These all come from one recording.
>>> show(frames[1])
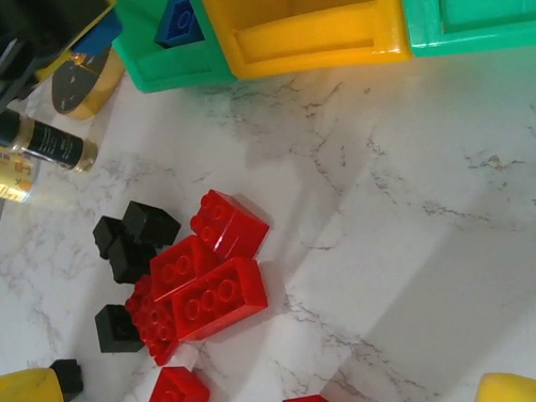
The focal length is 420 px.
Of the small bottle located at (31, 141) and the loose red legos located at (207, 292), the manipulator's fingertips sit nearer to the loose red legos.
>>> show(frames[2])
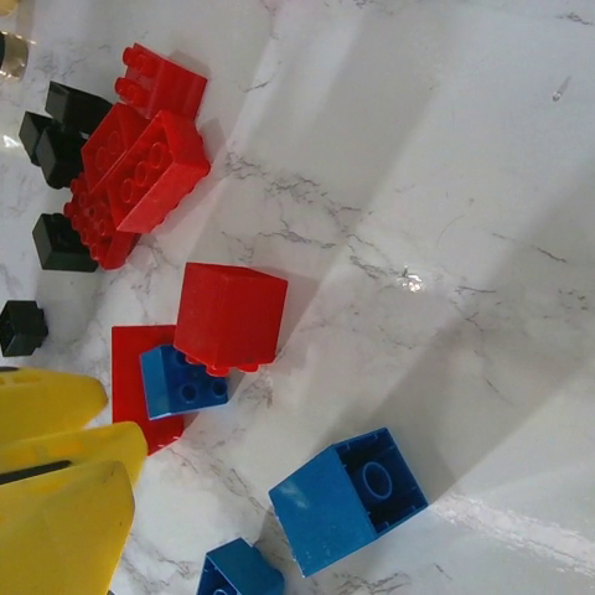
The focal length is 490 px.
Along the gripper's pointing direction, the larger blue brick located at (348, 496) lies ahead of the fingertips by 44 millimeters.
